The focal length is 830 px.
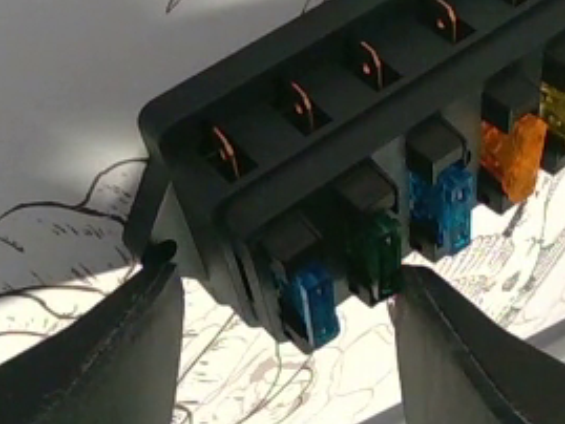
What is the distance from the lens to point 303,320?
134 mm

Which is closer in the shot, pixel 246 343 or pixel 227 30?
pixel 227 30

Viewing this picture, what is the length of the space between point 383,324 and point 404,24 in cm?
11.3

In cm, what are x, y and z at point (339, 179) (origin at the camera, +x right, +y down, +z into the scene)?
(0.9, -0.5, 13.1)

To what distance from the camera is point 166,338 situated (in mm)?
133

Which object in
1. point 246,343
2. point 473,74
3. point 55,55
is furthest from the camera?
point 246,343

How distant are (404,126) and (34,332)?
0.076 meters

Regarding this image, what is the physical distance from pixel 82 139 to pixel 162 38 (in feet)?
0.067

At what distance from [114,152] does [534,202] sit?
0.154 metres

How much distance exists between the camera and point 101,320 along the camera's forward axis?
113 millimetres

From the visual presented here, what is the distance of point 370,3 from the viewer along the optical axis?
0.142 meters

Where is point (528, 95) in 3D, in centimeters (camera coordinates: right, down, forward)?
(4.2, -2.0, 14.0)

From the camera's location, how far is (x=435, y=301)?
0.119m

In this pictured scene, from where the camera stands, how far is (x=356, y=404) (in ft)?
0.846

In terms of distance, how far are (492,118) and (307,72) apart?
0.033 meters

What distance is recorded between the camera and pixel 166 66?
5.20 inches

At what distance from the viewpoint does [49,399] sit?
0.085m

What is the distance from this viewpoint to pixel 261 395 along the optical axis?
217 millimetres

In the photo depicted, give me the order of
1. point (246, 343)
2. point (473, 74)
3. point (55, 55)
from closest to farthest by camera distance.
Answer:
point (55, 55) → point (473, 74) → point (246, 343)

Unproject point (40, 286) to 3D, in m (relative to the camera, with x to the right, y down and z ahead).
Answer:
(-0.042, 0.013, 0.144)

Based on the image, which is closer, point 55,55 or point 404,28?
point 55,55

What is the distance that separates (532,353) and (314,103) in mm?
57

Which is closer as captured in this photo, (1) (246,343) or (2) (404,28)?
(2) (404,28)
